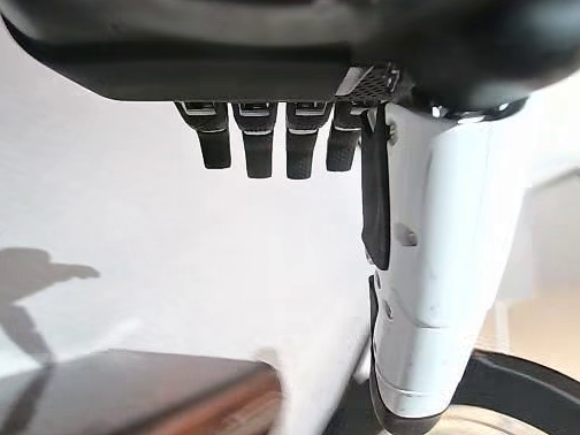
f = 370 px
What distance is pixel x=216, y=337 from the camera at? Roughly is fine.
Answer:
719 millimeters
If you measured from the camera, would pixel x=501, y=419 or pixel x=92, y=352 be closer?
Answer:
pixel x=501, y=419
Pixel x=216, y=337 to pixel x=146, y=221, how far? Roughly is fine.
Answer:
256 millimeters
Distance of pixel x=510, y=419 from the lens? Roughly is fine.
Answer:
377 millimeters
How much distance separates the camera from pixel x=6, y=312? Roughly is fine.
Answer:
482 millimeters
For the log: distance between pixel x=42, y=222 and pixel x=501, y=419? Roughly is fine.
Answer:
627 millimeters
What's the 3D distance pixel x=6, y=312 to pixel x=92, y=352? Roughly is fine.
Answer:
129 millimeters
